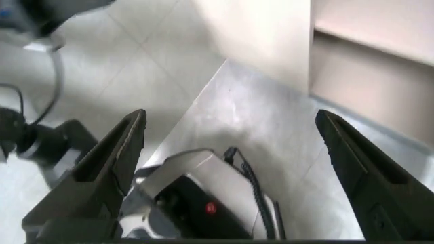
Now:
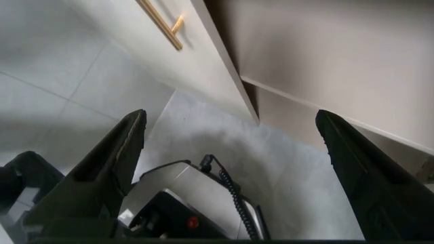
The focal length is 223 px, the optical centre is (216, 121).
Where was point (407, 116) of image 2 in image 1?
out of view
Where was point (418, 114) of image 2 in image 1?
out of view
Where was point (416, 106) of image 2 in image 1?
out of view
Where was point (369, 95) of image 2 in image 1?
out of view
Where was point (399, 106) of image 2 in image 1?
out of view
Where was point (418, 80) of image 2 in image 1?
out of view
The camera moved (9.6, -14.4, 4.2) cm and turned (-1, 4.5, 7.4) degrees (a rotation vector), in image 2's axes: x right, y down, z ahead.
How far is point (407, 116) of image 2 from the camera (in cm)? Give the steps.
Same point in image 1: out of view, so can't triangulate
Depth ≈ 31.8 cm
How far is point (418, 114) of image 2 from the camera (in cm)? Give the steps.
Same point in image 1: out of view, so can't triangulate
Depth ≈ 31.6 cm
